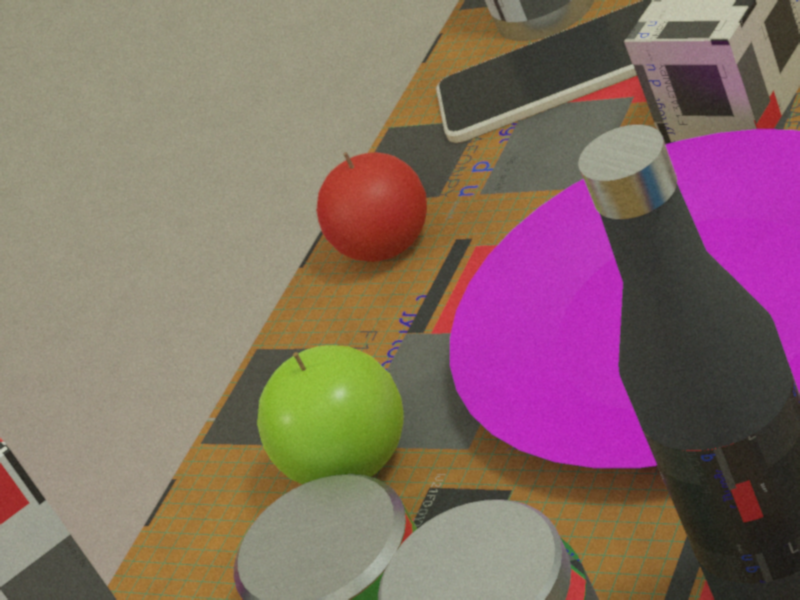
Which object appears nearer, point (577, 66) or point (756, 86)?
point (756, 86)

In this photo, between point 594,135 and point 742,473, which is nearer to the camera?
point 742,473

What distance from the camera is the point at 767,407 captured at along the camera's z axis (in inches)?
26.59

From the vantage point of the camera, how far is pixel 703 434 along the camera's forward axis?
67.5 cm

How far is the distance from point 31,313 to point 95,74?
701mm

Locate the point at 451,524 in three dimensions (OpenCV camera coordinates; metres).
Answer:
(0.020, 0.086, 0.713)

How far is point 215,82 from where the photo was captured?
3.221 m

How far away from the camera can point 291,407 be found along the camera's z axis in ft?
2.901

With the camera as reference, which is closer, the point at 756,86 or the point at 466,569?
the point at 466,569

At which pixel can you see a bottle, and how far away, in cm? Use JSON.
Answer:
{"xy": [701, 375], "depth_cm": 66.2}

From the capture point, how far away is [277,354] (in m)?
1.028

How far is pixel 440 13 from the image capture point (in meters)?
3.102

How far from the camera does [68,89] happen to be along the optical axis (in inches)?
134.64

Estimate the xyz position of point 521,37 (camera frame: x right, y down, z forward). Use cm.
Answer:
(7.7, -16.6, 118.1)

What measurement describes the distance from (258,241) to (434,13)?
575mm

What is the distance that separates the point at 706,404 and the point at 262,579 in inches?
10.24

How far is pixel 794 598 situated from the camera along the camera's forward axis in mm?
728

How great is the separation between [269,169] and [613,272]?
2.001 metres
